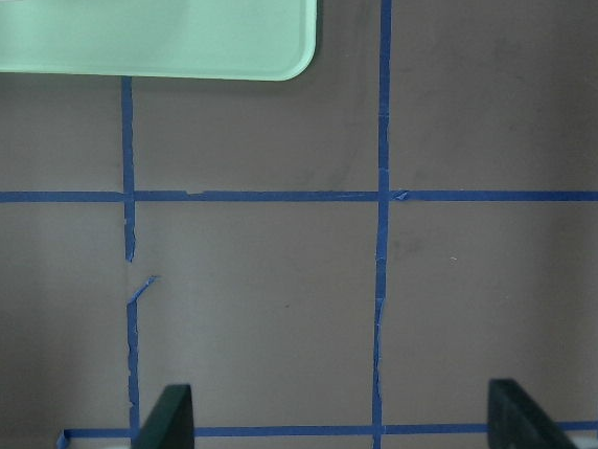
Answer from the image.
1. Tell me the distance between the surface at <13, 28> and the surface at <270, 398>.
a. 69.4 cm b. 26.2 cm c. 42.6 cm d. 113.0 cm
c.
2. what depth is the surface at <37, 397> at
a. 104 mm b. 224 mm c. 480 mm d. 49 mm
c.
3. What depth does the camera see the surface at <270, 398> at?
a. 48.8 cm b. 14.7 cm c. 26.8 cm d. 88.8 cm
a.
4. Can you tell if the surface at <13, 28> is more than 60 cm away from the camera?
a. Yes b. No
b.
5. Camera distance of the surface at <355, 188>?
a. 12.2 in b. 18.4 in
b.
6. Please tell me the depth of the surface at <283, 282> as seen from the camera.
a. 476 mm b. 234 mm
a.
